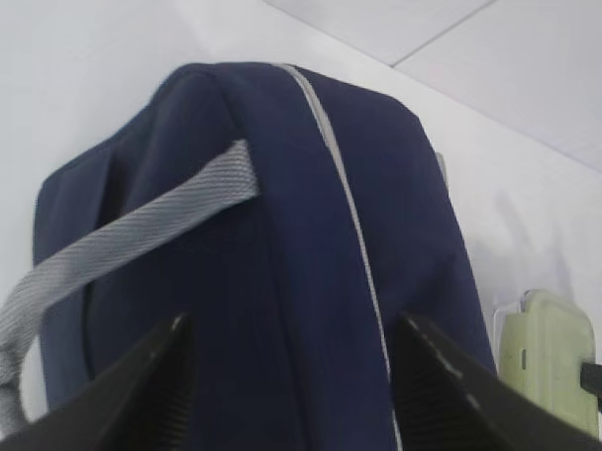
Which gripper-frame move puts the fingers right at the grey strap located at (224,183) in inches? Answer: 0.9 in left, 1.2 in up, 2.0 in forward.
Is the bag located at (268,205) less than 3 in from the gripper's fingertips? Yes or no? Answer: Yes.
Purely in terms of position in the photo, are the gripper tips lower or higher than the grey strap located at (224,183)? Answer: Lower.
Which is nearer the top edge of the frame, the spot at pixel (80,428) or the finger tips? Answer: The finger tips.
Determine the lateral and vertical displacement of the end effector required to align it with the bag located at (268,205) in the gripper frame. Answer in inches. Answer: 0.3 in left, 1.0 in up.
